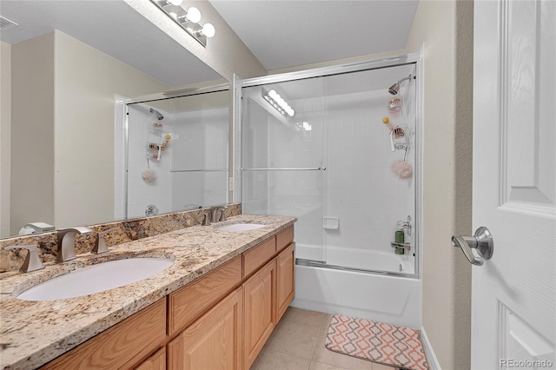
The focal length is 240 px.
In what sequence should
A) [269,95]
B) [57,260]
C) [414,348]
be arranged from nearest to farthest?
[57,260] → [414,348] → [269,95]

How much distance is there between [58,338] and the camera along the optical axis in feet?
1.48

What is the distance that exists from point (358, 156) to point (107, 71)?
2.52 m

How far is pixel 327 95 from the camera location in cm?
268

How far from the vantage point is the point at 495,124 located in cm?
53

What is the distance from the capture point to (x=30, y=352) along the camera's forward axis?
41 centimetres

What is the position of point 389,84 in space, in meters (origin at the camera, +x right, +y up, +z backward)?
(1.15, 1.04, -2.46)

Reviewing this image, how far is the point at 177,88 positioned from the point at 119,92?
1.52 ft

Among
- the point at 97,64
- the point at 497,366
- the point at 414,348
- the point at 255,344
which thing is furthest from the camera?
the point at 414,348

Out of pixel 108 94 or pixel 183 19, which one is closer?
pixel 108 94

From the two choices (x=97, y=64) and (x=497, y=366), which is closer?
(x=497, y=366)

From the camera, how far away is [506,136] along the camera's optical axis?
0.50 metres

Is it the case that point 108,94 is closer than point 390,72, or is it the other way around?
point 108,94

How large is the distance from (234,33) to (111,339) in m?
2.54

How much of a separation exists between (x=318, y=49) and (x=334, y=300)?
8.29 ft

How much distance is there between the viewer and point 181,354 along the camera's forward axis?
778mm

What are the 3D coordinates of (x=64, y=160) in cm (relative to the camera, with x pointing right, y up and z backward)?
(-85, 10, -94)

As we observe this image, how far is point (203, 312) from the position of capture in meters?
0.90

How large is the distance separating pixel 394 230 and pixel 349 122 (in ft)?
4.55

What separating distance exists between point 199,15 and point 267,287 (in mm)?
1921

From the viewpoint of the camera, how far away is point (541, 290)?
0.38 m

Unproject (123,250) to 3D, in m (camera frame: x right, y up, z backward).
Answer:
(-0.67, -0.29, -1.04)

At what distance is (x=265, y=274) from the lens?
4.86 ft
